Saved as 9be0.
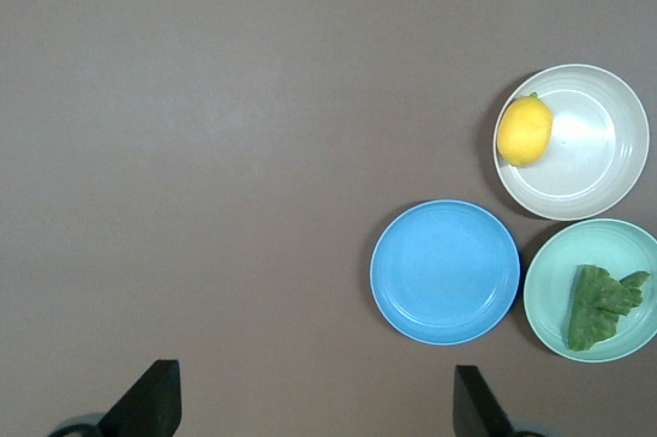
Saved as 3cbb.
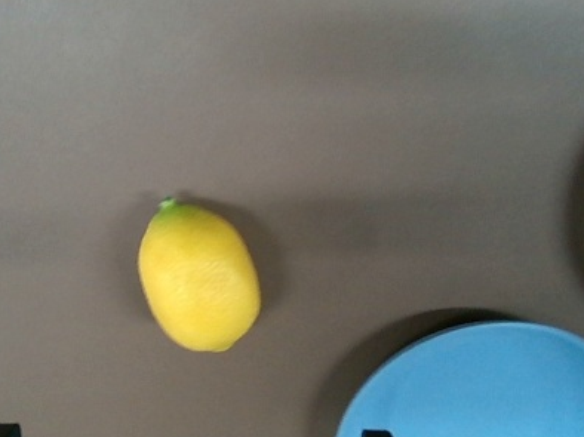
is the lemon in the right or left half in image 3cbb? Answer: left
